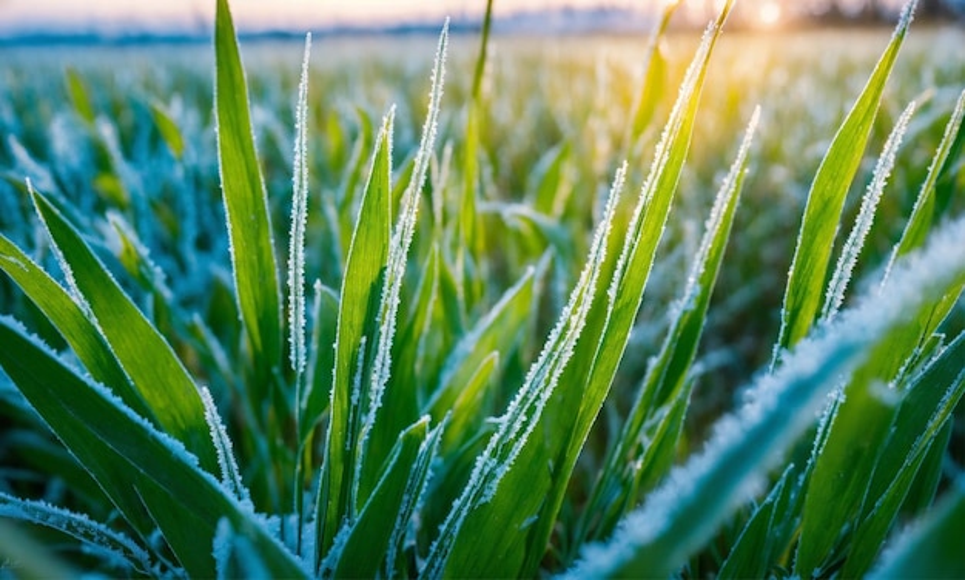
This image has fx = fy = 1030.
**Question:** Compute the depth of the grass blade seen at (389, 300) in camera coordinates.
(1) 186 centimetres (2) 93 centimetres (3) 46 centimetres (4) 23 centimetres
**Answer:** 4

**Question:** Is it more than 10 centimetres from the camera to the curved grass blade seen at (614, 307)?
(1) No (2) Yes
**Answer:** 2

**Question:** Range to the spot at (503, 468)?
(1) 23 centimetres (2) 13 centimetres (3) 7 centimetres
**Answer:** 1

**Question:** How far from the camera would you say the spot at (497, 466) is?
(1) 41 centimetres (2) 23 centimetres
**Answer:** 2

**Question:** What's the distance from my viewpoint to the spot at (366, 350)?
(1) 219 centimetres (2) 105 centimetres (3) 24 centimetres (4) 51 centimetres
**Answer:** 3

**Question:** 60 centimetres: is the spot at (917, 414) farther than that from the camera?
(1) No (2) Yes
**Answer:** 1

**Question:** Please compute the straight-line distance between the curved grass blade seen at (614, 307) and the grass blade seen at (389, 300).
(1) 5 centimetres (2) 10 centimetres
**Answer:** 1

